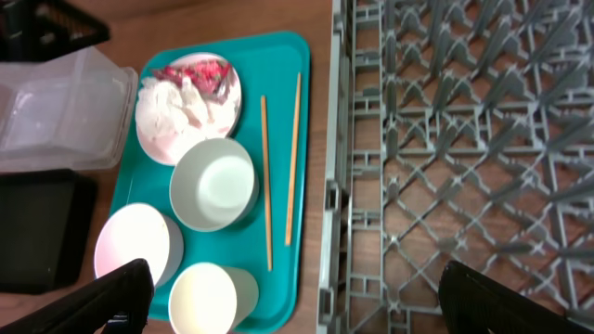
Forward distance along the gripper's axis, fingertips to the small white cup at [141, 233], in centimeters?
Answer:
27.0 centimeters.
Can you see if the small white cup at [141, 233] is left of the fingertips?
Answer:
Yep.
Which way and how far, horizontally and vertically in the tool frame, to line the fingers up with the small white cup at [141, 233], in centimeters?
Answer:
21.7 centimeters left, then 19.0 centimeters down.
